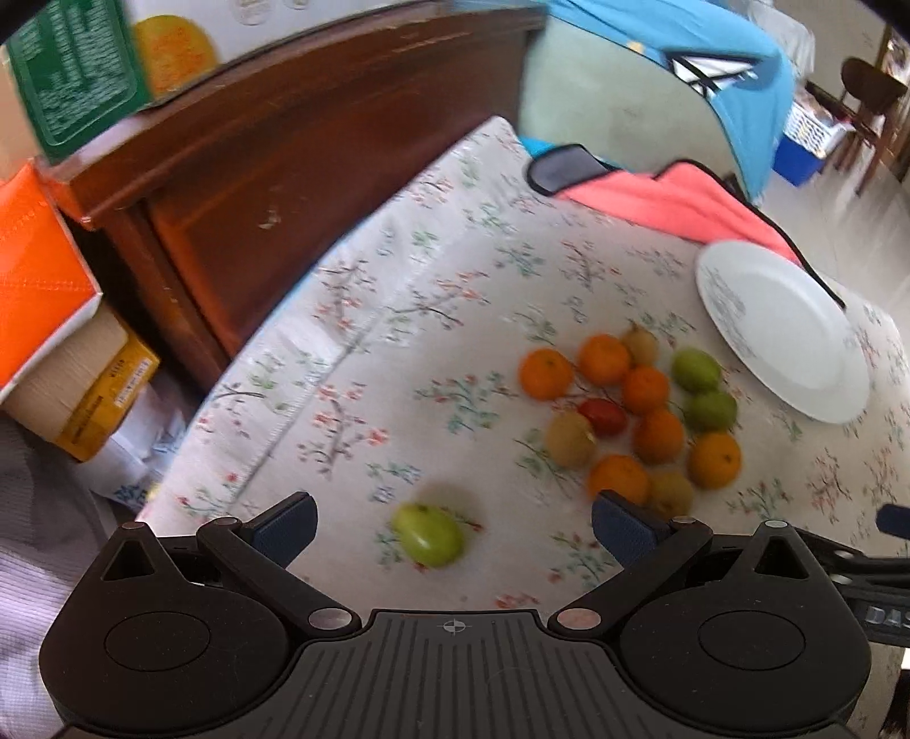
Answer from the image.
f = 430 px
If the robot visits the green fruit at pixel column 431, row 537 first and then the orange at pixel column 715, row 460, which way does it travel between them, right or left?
right
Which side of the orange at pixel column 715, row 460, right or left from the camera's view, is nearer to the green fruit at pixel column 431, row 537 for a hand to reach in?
left
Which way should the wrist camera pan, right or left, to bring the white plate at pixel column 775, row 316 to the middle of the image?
right
